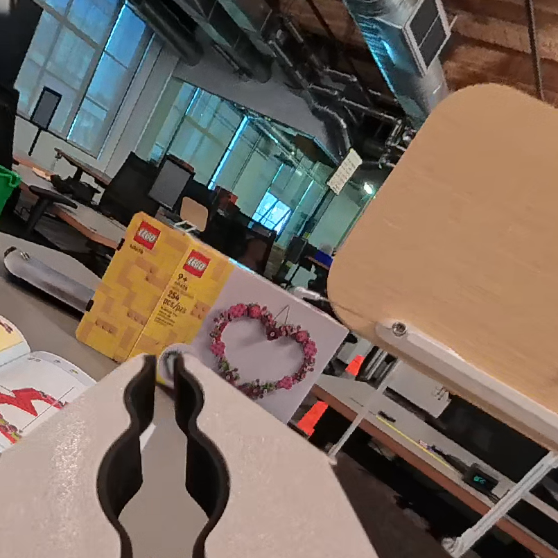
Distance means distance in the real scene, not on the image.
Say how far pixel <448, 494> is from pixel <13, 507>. Approx. 1840 millimetres.
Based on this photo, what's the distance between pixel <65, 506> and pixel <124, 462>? Approx. 18 millimetres.
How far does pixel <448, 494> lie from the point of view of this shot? Approx. 1713 millimetres.
